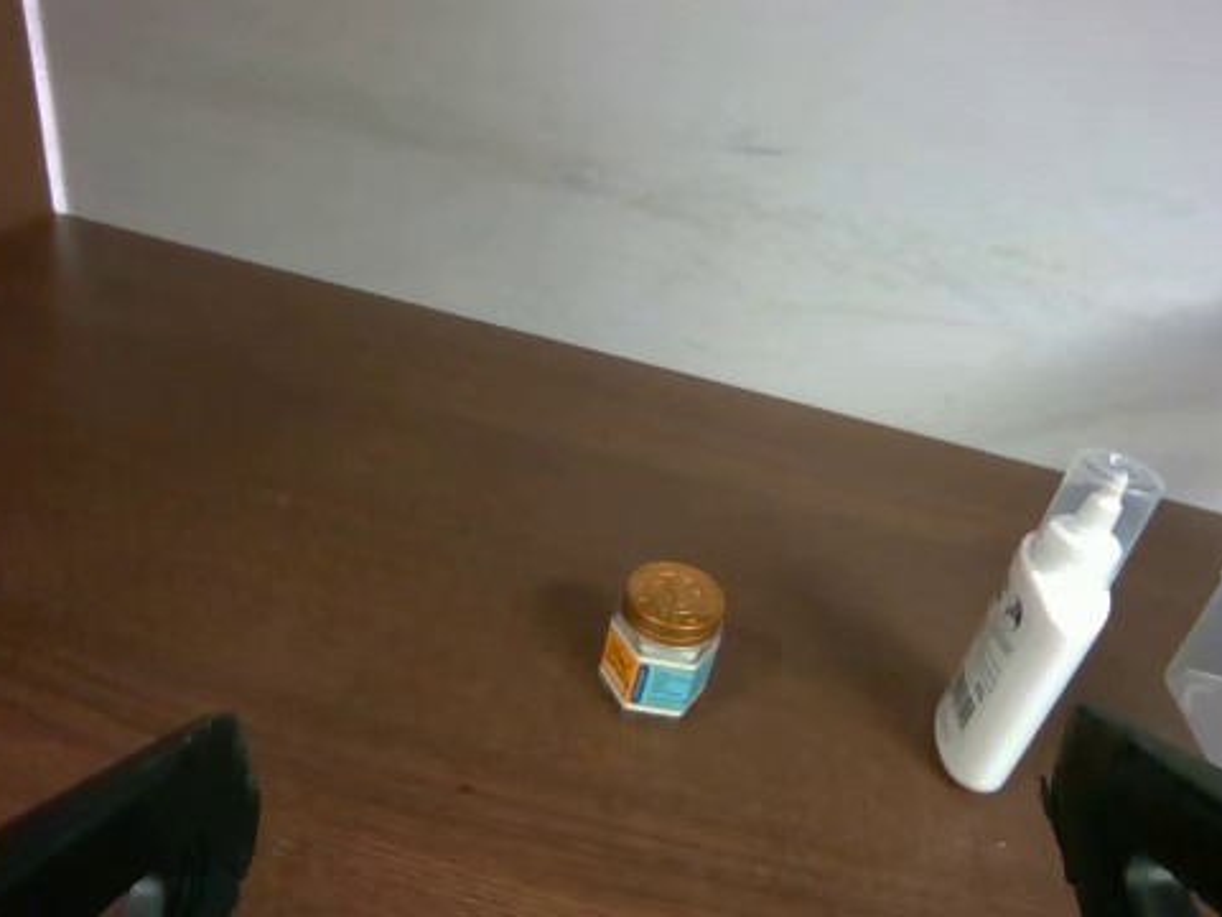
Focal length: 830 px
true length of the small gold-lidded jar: 2.3 in
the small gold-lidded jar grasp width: 1.5 in
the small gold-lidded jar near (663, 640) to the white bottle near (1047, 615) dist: 5.3 in
